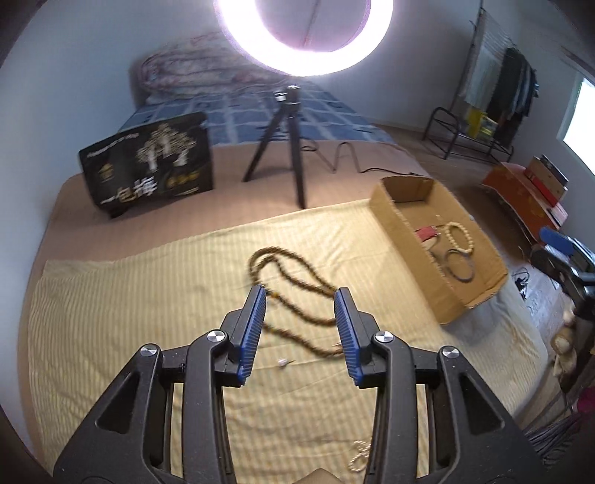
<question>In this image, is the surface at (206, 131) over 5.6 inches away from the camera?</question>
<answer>Yes.</answer>
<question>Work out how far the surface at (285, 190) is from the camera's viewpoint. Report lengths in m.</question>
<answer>It's roughly 0.427 metres from the lens.</answer>
